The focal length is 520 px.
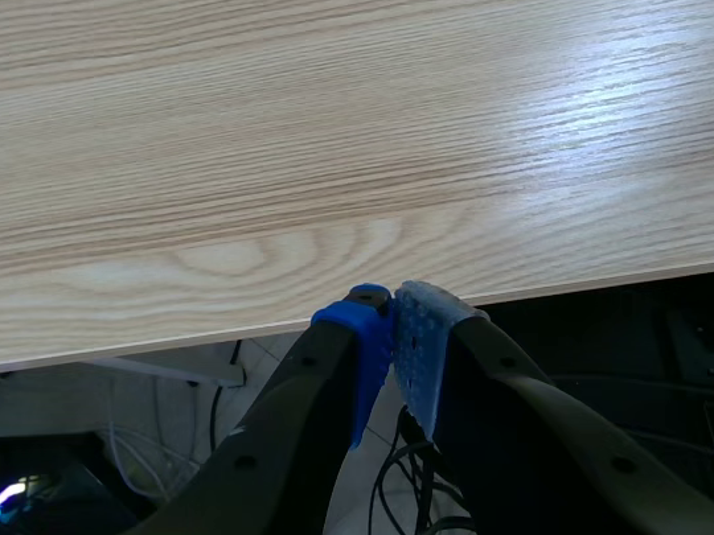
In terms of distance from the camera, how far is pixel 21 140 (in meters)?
0.223

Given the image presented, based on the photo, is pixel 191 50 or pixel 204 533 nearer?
pixel 204 533

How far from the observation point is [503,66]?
0.208 meters

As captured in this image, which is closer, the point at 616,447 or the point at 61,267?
the point at 616,447

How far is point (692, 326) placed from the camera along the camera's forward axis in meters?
0.379

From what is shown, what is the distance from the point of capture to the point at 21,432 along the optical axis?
94.0 centimetres

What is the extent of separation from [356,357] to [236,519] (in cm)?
4.6

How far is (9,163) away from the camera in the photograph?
221mm

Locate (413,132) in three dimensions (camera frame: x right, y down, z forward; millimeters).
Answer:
(22, -52, 205)

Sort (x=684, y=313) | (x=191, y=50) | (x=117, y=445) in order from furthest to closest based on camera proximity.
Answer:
1. (x=117, y=445)
2. (x=684, y=313)
3. (x=191, y=50)

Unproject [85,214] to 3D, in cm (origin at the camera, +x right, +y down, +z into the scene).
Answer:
(-11.1, -2.2, 21.0)

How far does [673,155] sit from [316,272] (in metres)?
0.138

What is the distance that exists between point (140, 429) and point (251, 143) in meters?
0.856

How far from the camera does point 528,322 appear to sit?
0.399m

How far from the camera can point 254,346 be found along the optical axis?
932 mm

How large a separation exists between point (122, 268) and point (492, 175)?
0.483 feet

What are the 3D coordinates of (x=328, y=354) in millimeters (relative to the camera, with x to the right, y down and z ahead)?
(-5, 15, 90)

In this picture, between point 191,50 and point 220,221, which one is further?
point 191,50

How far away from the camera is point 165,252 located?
0.202 meters

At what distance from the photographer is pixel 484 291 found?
0.185 meters

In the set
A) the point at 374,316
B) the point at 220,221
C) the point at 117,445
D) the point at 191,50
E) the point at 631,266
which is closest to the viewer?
the point at 374,316

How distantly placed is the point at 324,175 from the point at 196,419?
0.817 metres
